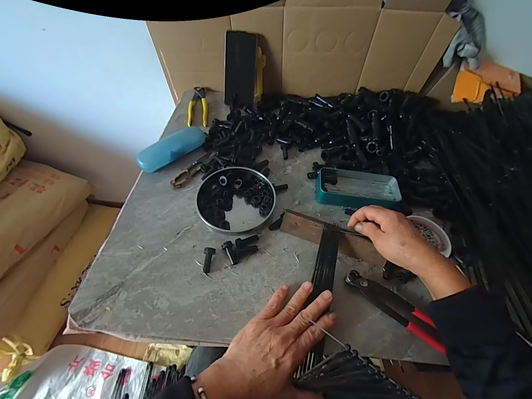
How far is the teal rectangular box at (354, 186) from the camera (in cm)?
46.8
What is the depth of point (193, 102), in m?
0.61
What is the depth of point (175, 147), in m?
0.48
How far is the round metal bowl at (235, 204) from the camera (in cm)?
44.0
